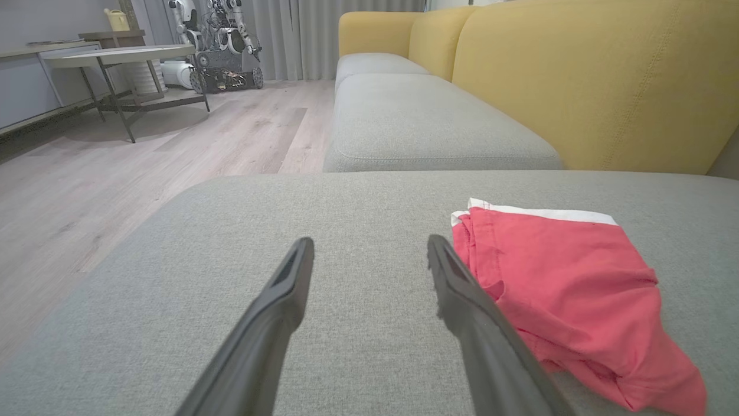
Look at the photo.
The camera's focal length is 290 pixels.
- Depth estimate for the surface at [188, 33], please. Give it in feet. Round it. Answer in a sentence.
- Looking through the camera, the surface at [188, 33] is about 10 ft away.
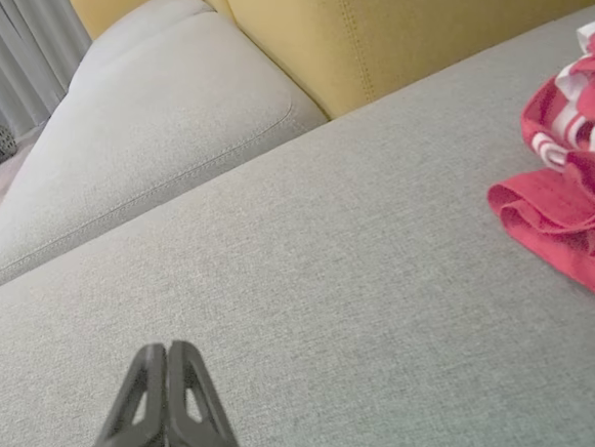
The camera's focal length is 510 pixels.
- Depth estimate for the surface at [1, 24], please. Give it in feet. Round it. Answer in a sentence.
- Looking through the camera, the surface at [1, 24] is about 11 ft away.
